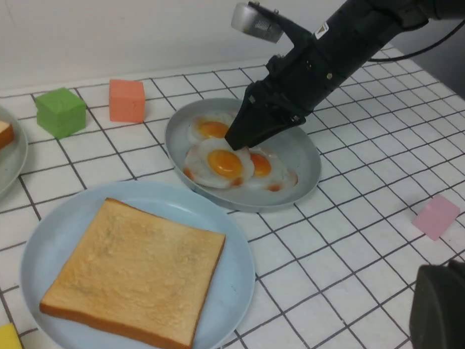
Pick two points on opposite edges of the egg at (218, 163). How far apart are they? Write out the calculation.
Physical size ≈ 8.5 cm
Opposite edges: (186, 156), (254, 171)
Apparent size = sqrt((254 - 186)^2 + (171 - 156)^2) = 70 px
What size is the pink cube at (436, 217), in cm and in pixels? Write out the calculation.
Physical size ≈ 5.2 cm
Opposite edges: (424, 232), (449, 201)
Apparent size = sqrt((449 - 424)^2 + (232 - 201)^2) = 40 px
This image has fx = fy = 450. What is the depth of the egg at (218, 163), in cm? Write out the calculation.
Distance from the camera = focal length * physical size / apparent size = 450 * 8.5 / 70 = 54.6 cm
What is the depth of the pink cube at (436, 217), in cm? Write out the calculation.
Distance from the camera = focal length * physical size / apparent size = 450 * 5.2 / 40 = 58.5 cm
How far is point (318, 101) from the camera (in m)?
0.481
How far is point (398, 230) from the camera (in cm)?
57.7
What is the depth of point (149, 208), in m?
0.456
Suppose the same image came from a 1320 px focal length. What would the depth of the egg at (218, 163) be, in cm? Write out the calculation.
Distance from the camera = focal length * physical size / apparent size = 1320 * 8.5 / 70 = 160.3 cm
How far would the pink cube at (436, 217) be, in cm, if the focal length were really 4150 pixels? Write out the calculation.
Distance from the camera = focal length * physical size / apparent size = 4150 * 5.2 / 40 = 539.5 cm
